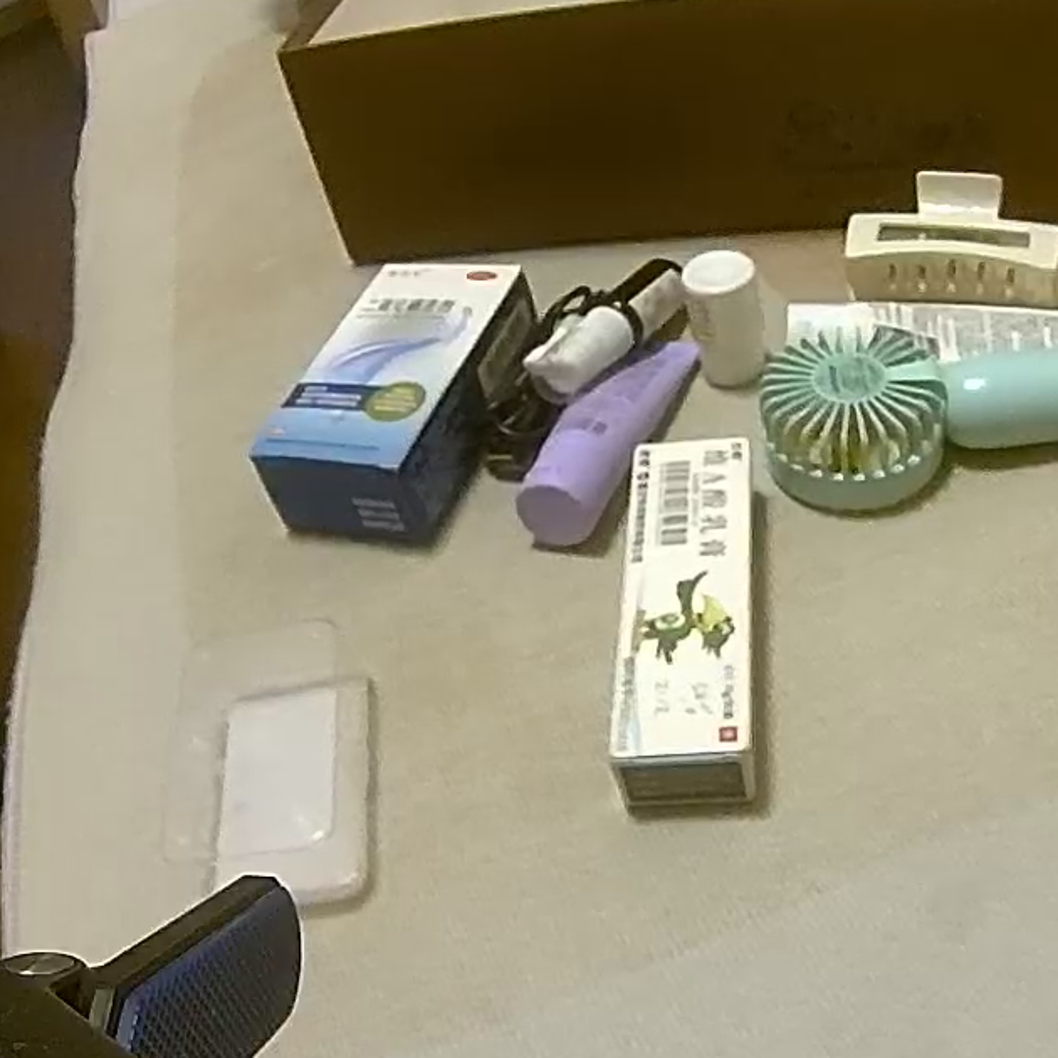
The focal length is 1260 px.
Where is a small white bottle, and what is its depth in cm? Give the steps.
Location: (724, 316)
Endpoints: (719, 249), (742, 387)
Size in the image = √((742 − 719)² + (387 − 249)²) = 140 px
Real size ≈ 5.3 cm
Depth = focal length × real size ÷ size in the image = 1260 × 5.3 ÷ 140 = 47.7 cm
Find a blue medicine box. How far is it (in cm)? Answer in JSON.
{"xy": [390, 400], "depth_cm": 43.7}
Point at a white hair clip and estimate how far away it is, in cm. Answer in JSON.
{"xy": [953, 251], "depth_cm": 47.2}
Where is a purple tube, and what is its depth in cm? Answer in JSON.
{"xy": [607, 444], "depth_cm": 43.3}
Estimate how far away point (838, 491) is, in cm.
41.8
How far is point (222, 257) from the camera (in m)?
0.610
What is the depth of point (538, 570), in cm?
42.8
